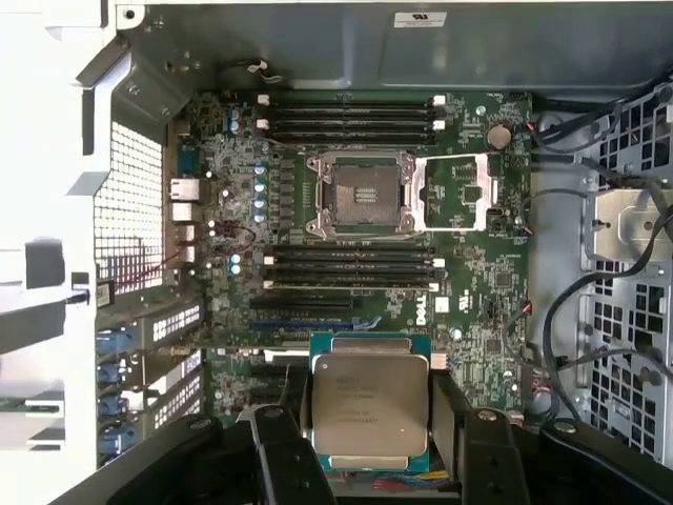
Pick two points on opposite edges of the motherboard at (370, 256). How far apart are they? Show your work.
Real span ≈ 28.9 cm
Edge pixels: (198, 256), (527, 256)
Span in the image = 527 - 198 = 329 px
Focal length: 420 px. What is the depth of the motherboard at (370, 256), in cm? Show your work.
Depth = focal length × real span / span in the image = 420 × 28.9 / 329 = 36.9 cm
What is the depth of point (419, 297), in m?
0.366
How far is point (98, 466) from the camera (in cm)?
23.0
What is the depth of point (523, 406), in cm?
36.6
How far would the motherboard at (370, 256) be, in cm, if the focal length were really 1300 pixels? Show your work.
Depth = focal length × real span / span in the image = 1300 × 28.9 / 329 = 114.2 cm
